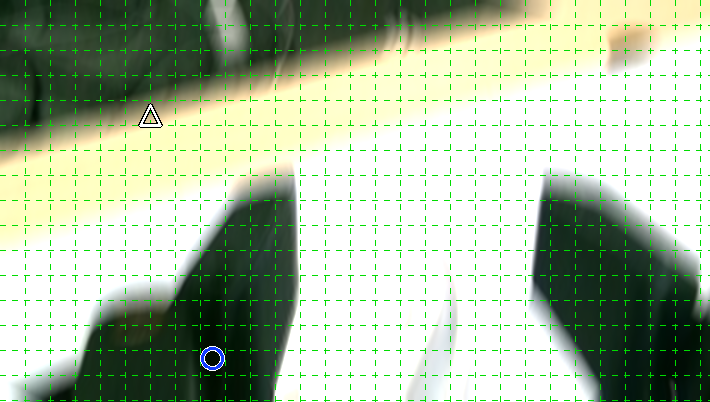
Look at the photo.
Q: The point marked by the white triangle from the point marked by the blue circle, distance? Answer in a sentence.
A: The distance separating the point marked by the white triangle and the point marked by the blue circle is roughly 335 millimetres.
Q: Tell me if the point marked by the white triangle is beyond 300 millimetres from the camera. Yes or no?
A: yes
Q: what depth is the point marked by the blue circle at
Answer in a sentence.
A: The camera sees the point marked by the blue circle at a depth of 76 millimetres.
